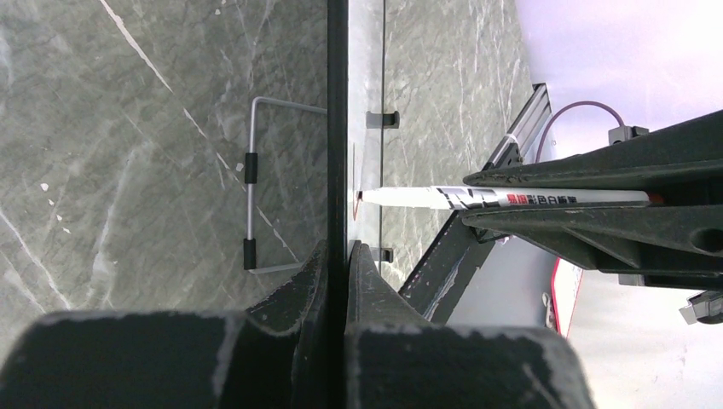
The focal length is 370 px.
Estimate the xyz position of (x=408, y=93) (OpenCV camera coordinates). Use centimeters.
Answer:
(6.0, -14.1, 45.6)

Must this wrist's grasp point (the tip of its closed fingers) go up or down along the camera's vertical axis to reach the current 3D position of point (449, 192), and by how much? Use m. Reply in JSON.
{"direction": "up", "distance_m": 0.024}

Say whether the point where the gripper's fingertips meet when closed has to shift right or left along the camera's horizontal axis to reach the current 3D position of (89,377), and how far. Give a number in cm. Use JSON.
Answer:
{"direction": "left", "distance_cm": 1.7}

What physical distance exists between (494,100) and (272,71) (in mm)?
427

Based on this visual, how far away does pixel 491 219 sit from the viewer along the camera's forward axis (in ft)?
0.496

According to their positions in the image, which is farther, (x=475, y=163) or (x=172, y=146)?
(x=475, y=163)

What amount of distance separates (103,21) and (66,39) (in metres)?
0.025

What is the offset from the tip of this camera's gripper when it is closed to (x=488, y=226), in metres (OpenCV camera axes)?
(0.060, -0.009, 0.005)

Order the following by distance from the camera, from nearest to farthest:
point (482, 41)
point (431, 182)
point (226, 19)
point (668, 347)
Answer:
1. point (226, 19)
2. point (431, 182)
3. point (482, 41)
4. point (668, 347)

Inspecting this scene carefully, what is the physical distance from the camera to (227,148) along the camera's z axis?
0.987ft

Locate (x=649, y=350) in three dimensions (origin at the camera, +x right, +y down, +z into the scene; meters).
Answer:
(1.085, 0.541, 1.367)

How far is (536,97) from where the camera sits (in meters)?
0.735

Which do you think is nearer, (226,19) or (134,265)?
(134,265)

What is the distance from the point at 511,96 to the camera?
0.658 metres

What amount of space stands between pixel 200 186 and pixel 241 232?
0.053 meters

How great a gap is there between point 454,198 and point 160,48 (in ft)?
0.781

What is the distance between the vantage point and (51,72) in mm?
220

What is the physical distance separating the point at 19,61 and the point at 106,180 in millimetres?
79

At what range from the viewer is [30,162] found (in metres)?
0.217

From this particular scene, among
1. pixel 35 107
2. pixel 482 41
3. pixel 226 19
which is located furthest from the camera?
pixel 482 41

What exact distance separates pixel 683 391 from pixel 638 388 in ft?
0.518

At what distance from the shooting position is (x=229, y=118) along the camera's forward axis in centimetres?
30.0

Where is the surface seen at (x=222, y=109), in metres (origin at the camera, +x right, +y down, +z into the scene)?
(-0.111, -0.079, 0.296)

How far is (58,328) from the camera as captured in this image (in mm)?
34

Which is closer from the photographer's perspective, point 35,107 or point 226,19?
point 35,107

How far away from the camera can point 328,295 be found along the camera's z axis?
89 mm

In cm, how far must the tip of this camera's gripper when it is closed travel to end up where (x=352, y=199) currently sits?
3.8
